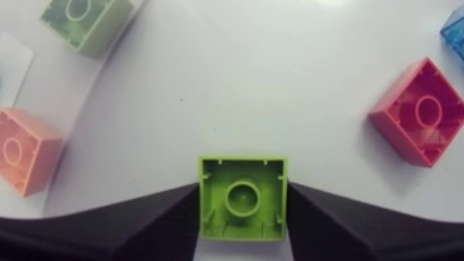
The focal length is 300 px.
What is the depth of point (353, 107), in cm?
12.5
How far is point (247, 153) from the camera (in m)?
0.127
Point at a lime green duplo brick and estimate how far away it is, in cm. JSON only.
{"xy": [242, 180], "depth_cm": 10.1}
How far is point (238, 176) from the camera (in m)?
0.107
